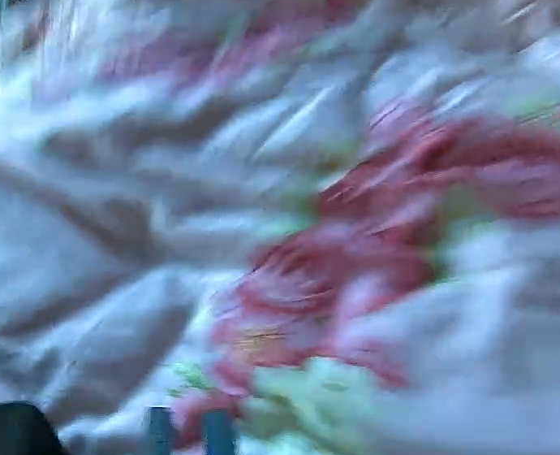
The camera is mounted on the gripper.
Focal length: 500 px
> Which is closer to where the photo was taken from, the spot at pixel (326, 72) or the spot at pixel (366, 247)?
The spot at pixel (366, 247).
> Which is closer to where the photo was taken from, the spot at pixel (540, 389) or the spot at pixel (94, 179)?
The spot at pixel (540, 389).
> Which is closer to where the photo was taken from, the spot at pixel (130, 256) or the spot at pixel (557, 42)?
The spot at pixel (130, 256).
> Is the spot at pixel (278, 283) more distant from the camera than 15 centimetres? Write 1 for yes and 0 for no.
1
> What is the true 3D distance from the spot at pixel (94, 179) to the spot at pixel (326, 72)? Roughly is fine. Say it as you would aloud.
Seventeen centimetres.
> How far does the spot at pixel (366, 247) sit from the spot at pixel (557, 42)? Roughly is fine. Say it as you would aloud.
Twenty-eight centimetres.
